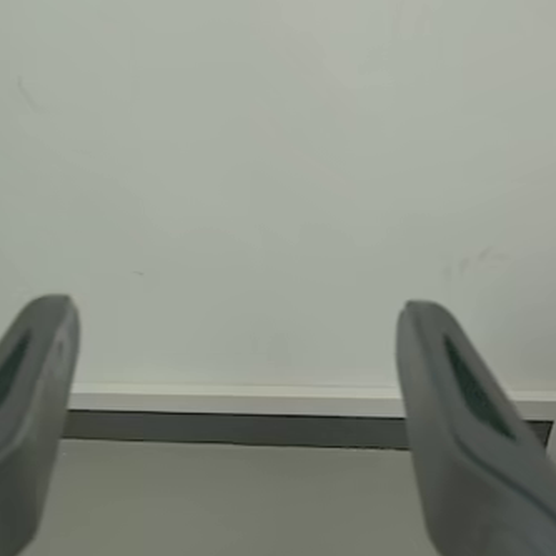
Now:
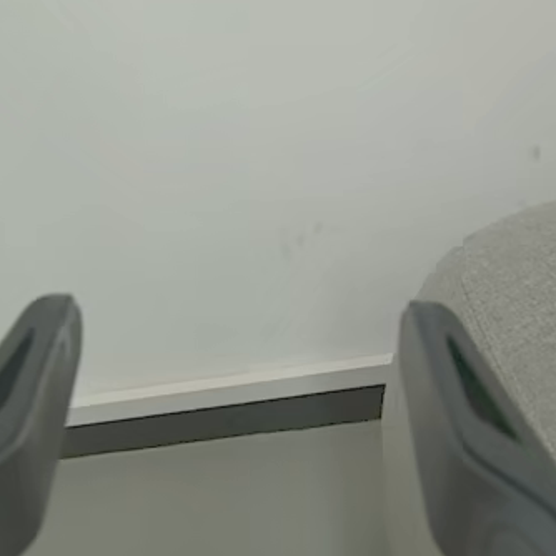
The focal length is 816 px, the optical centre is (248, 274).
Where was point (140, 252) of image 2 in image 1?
[307, 256]
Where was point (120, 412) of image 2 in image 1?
[260, 407]
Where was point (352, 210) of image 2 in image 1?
[522, 244]
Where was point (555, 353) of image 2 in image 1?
out of view
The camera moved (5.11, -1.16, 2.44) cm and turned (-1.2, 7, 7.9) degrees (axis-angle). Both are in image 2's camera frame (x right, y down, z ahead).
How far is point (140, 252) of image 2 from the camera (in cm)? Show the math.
Same point in image 1: (307, 256)
Lens distortion: small
With the camera's turn undone = (307, 256) rotated by (1.2, -7, -7.9) degrees = (203, 238)
Disparity in x = 203 - 140 = 63 px
Pixels from centre = 203 - 248 = -45 px
Depth = (focal length * move right - pixels from centre * move ahead) / disparity = (816 * 5.11 - (-45) * 2.44) / 63 = (4169.76 - (-109.8)) / 63 = 4279.56 / 63 = 67.9 cm
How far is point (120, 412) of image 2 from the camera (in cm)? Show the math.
Same point in image 1: (260, 407)
Lens distortion: small
With the camera's turn undone = (260, 407) rotated by (1.2, -7, -7.9) degrees = (177, 394)
Disparity in x = 177 - 120 = 57 px
Pixels from centre = 177 - 248 = -71 px
Depth = (focal length * move right - pixels from centre * move ahead) / disparity = (816 * 5.11 - (-71) * 2.44) / 57 = (4169.76 - (-173.24)) / 57 = 4343 / 57 = 76.2 cm
